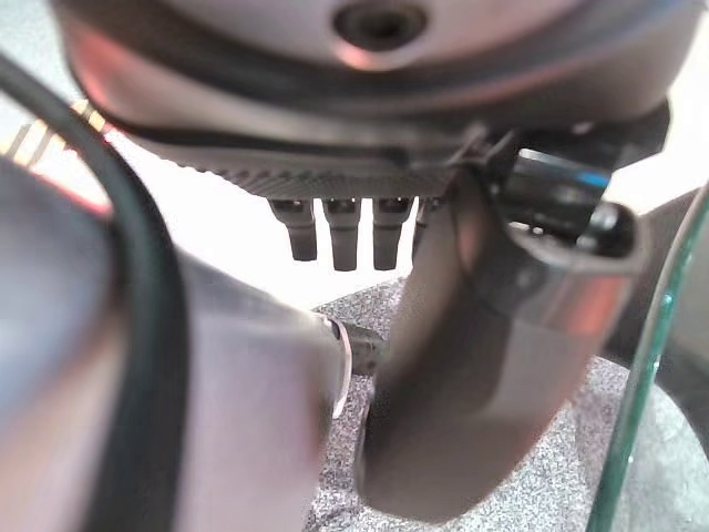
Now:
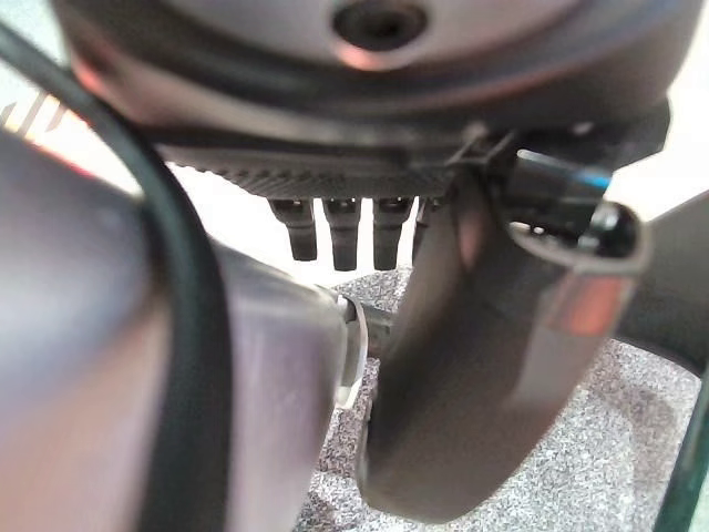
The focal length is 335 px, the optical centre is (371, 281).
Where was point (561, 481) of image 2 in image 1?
[539, 484]
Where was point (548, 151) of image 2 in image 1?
on the gripper
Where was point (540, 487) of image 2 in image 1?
[519, 491]
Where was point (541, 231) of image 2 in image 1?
on the gripper
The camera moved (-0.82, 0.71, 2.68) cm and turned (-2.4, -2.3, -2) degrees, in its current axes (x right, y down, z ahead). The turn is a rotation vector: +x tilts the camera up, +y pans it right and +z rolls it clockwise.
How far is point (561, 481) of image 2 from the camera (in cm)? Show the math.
Same point in image 1: (539, 484)
Lens distortion: small
With the camera's turn undone = (539, 484) rotated by (2.4, 2.3, 2) degrees = (545, 475)
Shift in x = 545 - 561 = -16 px
Pixels from centre = 545 - 371 = 174 px
Depth = (focal length * move right - pixels from centre * move ahead) / shift = (335 * (-0.82) - 174 * 2.68) / (-16) = (-274.7 - 466.32) / (-16) = -741.02 / (-16) = 46.3 cm
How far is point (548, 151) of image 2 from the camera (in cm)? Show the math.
Same point in image 1: it moves with the camera, so can't triangulate
Depth ≈ 5.4 cm
